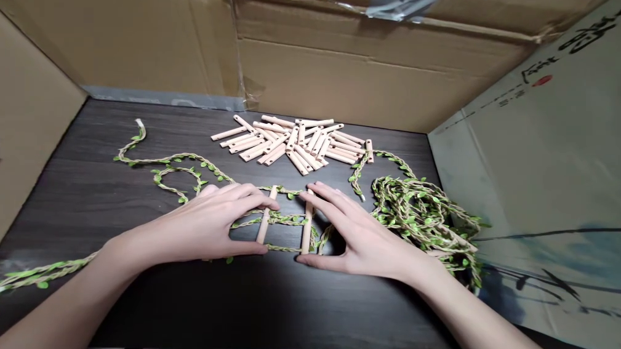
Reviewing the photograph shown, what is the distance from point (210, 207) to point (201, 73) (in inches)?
10.38

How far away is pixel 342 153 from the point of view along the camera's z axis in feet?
1.12

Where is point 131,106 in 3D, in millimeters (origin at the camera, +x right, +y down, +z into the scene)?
(-306, -154, 312)

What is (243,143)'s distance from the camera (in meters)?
0.31

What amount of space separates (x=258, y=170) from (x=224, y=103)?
0.17 m

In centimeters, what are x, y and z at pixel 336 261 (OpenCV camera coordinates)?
(2.9, 13.2, 22.3)

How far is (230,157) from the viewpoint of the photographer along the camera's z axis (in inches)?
11.91

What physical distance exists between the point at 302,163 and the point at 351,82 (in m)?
0.17

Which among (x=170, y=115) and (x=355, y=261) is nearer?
(x=355, y=261)

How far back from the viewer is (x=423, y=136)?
409 millimetres

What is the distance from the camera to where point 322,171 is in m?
0.32

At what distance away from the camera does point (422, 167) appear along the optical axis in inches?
14.63

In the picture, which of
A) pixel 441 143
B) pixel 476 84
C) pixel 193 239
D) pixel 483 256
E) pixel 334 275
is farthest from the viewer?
pixel 441 143

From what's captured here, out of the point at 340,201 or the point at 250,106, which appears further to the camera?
the point at 250,106

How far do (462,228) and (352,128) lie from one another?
0.27m

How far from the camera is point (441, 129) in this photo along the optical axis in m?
0.38

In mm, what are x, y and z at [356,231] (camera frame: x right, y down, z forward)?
(51, 85, 226)

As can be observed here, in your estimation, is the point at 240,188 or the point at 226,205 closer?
the point at 226,205

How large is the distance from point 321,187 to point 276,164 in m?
0.09

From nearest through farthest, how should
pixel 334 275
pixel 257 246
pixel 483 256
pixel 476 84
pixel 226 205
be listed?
pixel 226 205 < pixel 257 246 < pixel 334 275 < pixel 483 256 < pixel 476 84

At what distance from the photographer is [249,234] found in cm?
25.4

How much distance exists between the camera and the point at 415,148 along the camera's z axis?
393 mm

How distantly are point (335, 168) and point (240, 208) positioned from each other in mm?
182
